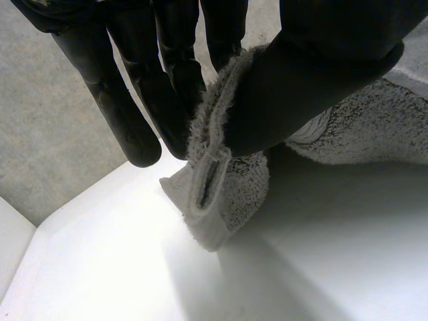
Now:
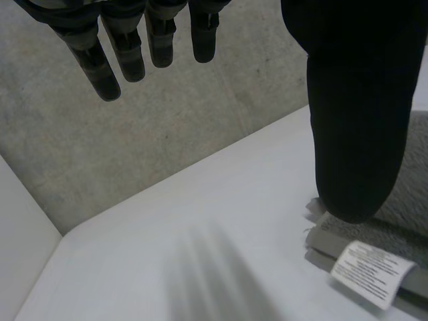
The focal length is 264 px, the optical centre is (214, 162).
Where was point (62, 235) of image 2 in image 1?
[36, 226]
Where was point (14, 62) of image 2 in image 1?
out of view
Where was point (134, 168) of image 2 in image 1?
[102, 146]
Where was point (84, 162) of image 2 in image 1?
[46, 146]
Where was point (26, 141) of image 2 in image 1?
out of view
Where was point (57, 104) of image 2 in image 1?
[2, 86]
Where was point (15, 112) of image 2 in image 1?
out of view
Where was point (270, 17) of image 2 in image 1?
out of view
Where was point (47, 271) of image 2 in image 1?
[24, 262]
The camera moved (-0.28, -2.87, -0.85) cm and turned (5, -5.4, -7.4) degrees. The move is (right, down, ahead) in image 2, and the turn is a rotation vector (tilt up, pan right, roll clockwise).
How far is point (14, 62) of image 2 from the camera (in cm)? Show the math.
Match in image 1: out of view, so can't triangulate
Estimated depth ≈ 57.8 cm
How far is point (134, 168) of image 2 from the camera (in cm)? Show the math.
Match in image 1: (102, 146)
Lens distortion: small
Without the rotation = (102, 146) rotated by (-5, 5.4, 7.4) degrees = (132, 157)
Parallax in y = 157 − 168 = -11 px
Pixels from centre = 157 − 162 = -5 px
Depth = (focal length × move down − pixels from centre × move ahead) / parallax = (264 × (-2.87) − (-5) × (-0.85)) / (-11) = (-757.68 − 4.25) / (-11) = -761.93 / (-11) = 69.3 cm
